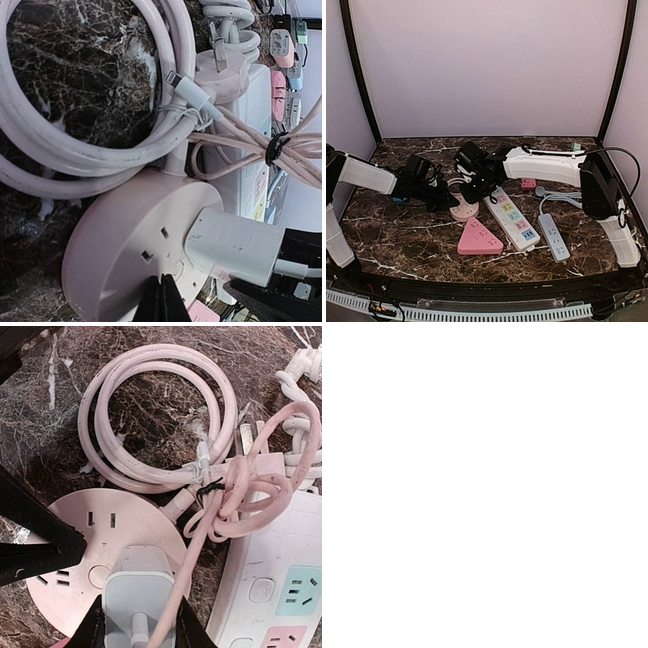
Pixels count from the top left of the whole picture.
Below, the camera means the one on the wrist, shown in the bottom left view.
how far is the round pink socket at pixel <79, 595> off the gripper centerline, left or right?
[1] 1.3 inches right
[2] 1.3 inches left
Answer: 2
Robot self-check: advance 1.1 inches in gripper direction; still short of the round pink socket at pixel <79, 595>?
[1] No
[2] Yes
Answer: 1
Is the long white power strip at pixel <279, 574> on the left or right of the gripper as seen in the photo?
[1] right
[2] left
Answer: 1
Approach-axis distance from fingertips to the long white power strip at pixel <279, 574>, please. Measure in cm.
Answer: 1.6 centimetres
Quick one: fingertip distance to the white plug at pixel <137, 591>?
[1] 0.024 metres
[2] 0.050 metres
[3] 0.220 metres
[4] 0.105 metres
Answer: 1
